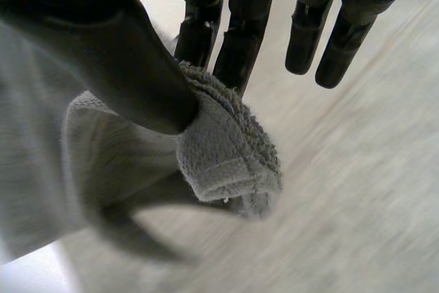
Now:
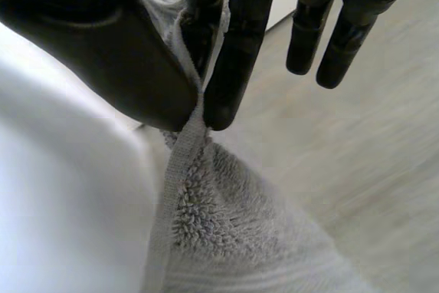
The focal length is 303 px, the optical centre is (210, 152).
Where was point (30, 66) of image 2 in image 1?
out of view
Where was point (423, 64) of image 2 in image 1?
[276, 77]
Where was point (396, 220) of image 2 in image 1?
[278, 219]
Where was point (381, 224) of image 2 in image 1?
[267, 225]
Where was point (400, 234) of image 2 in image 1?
[283, 231]
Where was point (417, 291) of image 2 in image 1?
[304, 280]
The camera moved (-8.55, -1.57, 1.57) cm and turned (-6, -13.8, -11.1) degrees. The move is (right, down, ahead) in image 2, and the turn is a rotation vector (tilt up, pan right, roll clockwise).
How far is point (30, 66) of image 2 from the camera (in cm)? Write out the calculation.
Match in image 1: out of view, so can't triangulate
Depth: about 63.5 cm
